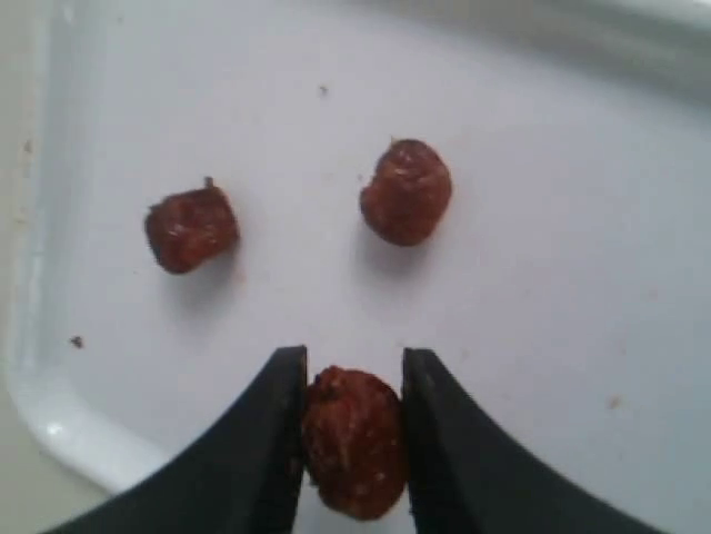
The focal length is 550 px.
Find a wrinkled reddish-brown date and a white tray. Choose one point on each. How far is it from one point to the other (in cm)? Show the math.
Wrinkled reddish-brown date: pixel (351, 425), depth ~ 10.4 cm
White tray: pixel (559, 286), depth ~ 13.6 cm
Offset in the image plane ~ 5.7 cm
Depth offset = 13.6 - 10.4 = 3.2 cm
Total distance = sqrt(offset in the image plane**2 + depth offset**2) = sqrt(5.7**2 + 3.2**2) = 6.5 cm
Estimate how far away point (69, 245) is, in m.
0.19
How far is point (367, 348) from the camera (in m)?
0.16
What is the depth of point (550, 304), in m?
0.14
